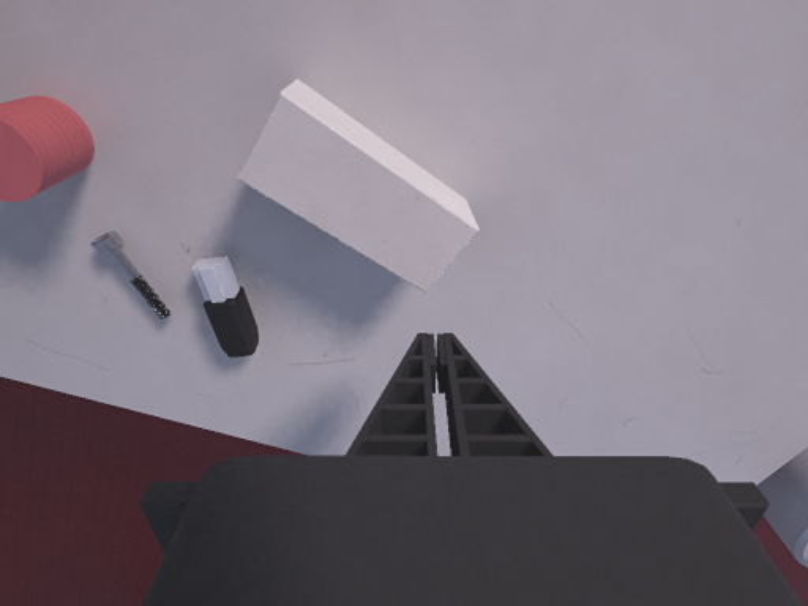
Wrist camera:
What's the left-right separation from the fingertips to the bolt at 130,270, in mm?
Left: 114 mm
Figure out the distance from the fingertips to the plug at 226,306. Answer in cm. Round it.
8 cm
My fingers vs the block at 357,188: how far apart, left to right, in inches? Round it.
Left: 1 in
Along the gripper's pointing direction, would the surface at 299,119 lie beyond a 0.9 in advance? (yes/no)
No
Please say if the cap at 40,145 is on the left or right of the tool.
Left
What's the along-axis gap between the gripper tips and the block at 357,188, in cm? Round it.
1 cm
